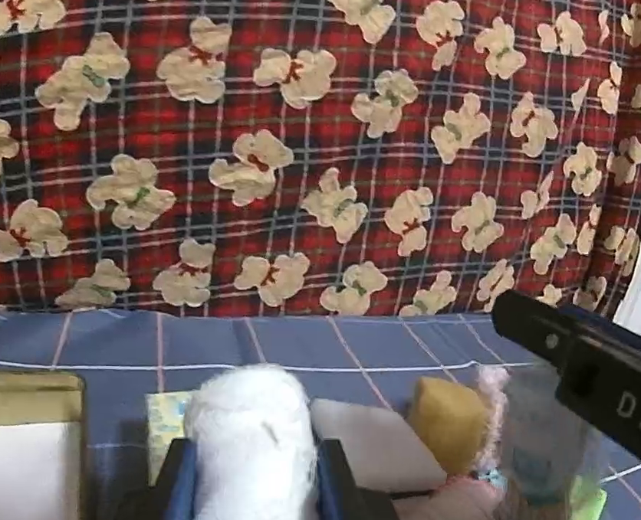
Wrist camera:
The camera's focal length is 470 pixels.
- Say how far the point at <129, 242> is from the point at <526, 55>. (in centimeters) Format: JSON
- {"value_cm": 48.2}
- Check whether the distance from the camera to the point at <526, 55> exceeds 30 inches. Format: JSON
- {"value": false}
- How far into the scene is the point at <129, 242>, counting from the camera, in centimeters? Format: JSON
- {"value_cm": 39.8}
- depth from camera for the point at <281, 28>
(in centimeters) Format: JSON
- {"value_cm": 37.4}
